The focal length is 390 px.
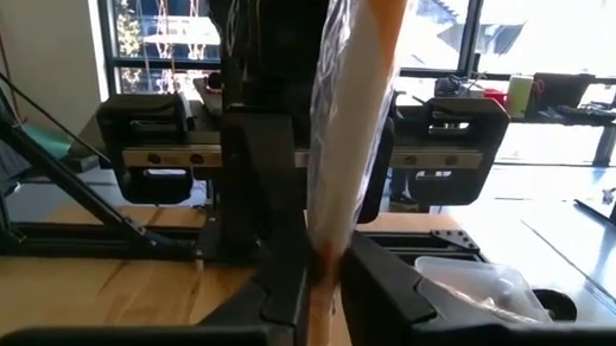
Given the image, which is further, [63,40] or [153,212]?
[63,40]

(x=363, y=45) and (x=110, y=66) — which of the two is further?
(x=110, y=66)

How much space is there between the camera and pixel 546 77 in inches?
87.35

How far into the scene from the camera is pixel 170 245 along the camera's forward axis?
572 mm

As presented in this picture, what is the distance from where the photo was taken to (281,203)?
0.15 meters

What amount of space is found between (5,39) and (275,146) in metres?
3.87

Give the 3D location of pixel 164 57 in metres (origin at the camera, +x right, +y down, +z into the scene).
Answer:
(-1.298, -1.044, 3.425)

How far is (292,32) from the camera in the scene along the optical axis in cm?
17.0

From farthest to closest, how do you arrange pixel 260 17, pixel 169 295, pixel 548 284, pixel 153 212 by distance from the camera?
pixel 548 284 → pixel 153 212 → pixel 169 295 → pixel 260 17

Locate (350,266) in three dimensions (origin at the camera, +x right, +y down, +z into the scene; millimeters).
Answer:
(10, 21, 88)

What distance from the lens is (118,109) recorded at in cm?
16.7

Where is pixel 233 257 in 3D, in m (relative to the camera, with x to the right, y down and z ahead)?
(-0.112, 0.127, 0.570)

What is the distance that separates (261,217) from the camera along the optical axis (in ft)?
0.50

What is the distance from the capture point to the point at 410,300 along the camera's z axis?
6.6 cm

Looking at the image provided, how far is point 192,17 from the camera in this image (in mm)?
3335

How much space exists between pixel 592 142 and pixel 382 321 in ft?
14.05

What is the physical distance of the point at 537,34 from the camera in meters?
3.35

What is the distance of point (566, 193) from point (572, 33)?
138.1cm

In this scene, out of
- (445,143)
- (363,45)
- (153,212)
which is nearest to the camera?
(363,45)

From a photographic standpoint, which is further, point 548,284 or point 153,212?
point 548,284

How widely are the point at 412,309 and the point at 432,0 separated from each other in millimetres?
3644

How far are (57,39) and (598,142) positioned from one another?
4.74m

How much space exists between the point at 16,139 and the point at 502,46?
12.075 ft
